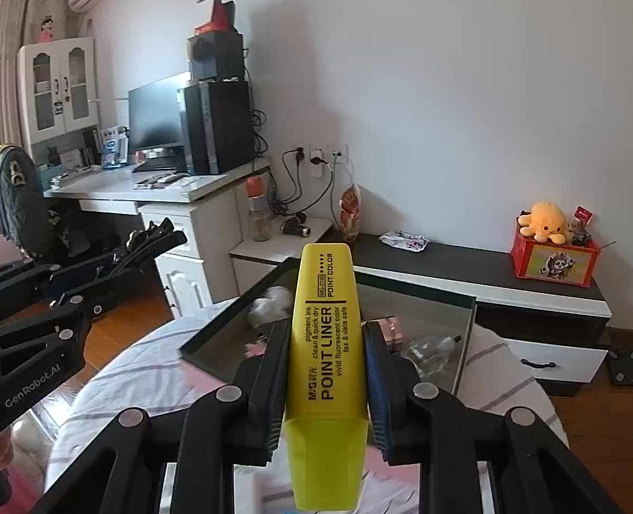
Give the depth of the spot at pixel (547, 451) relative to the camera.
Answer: 1.9 inches.
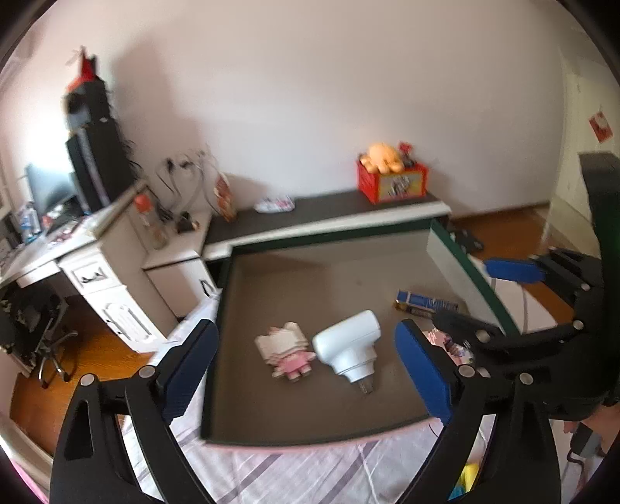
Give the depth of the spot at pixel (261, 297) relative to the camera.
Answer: 11.5 inches.
